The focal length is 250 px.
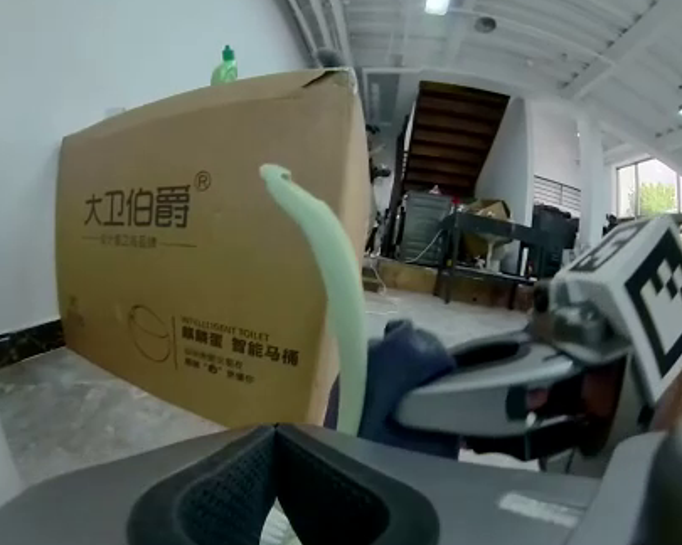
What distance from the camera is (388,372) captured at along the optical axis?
13.7 cm

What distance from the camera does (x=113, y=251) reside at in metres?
0.398

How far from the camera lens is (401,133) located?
4.173 metres

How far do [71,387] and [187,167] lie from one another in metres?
0.576

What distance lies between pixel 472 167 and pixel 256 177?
14.831 feet

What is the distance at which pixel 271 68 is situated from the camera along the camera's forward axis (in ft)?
5.513

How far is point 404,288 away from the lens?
2.896 m

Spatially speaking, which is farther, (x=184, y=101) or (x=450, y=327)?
(x=450, y=327)

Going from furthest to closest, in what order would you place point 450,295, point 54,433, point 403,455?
1. point 450,295
2. point 54,433
3. point 403,455

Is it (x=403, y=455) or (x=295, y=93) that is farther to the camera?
(x=295, y=93)

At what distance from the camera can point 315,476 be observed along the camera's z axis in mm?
70

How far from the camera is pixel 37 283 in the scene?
15.45 inches

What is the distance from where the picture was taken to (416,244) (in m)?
2.971

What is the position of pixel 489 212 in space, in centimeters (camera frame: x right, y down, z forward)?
(156.4, -63.2, 262.2)

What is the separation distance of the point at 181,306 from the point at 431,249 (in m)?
2.908

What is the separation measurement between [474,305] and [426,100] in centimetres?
274.9

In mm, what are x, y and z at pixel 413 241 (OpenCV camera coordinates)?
(828, -357, 2973)
